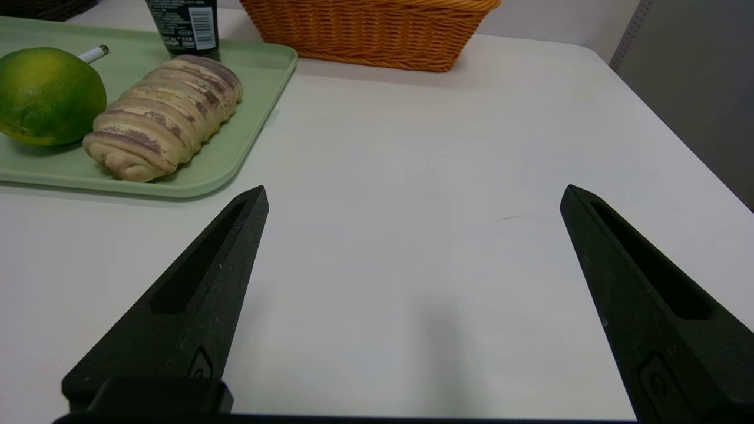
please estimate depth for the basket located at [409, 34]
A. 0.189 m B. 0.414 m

B

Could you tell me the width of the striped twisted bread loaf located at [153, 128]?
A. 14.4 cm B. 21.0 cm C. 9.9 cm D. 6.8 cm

D

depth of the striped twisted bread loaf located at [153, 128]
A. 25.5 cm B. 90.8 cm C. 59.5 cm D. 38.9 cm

A

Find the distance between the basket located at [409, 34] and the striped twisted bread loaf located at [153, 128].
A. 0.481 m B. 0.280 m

B

